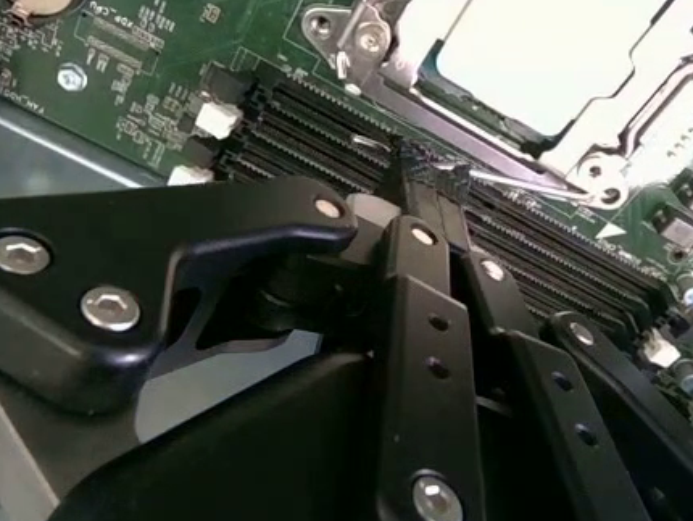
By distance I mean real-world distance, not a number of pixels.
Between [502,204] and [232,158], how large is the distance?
76 mm

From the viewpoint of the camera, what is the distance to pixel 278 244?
0.101 metres

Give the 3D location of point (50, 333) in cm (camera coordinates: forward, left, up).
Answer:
(6.7, 3.1, -0.7)

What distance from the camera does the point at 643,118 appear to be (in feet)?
0.529

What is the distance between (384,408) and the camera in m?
0.073

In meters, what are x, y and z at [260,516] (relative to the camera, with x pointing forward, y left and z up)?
(0.063, 0.008, -0.025)

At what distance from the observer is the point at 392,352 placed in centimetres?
8.2

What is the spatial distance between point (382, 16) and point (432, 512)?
4.80 inches

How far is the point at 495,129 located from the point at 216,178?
77mm

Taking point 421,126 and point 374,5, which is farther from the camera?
point 421,126

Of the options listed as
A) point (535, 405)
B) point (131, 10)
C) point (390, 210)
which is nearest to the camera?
point (535, 405)

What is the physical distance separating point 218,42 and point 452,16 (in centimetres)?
6.0

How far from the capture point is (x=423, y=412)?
74 millimetres

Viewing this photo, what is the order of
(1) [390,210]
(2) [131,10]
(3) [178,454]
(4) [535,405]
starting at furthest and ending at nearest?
(2) [131,10] → (1) [390,210] → (4) [535,405] → (3) [178,454]

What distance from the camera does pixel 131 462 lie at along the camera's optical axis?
63 millimetres

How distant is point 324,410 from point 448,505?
20 mm

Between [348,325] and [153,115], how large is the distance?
0.325 ft

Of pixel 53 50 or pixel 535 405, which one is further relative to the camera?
pixel 53 50

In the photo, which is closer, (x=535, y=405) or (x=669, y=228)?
(x=535, y=405)

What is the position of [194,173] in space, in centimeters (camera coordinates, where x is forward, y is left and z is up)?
(16.8, 4.0, 2.3)

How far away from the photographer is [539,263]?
0.193 metres

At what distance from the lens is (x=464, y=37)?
15.0 centimetres

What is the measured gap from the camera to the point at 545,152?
167 mm
